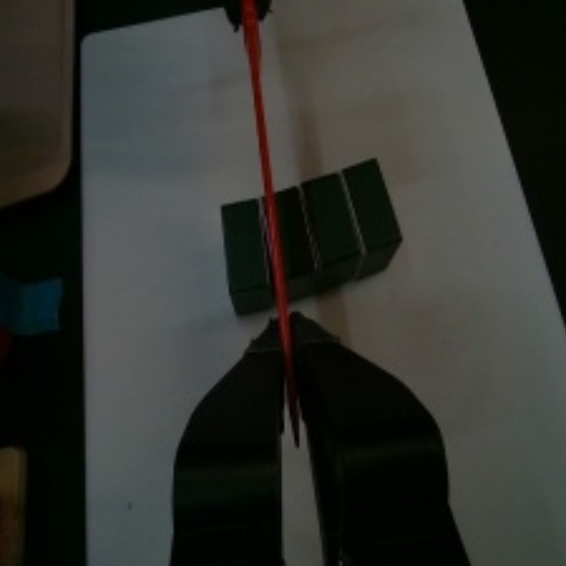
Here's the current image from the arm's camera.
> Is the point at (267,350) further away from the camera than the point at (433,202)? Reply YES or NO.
NO.
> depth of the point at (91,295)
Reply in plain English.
Around 21.7 cm.
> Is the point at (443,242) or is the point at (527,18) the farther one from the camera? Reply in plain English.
That's the point at (527,18).
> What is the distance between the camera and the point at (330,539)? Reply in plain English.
Estimated at 10.3 cm.
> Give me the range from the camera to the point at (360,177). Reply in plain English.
18.8 cm or so.
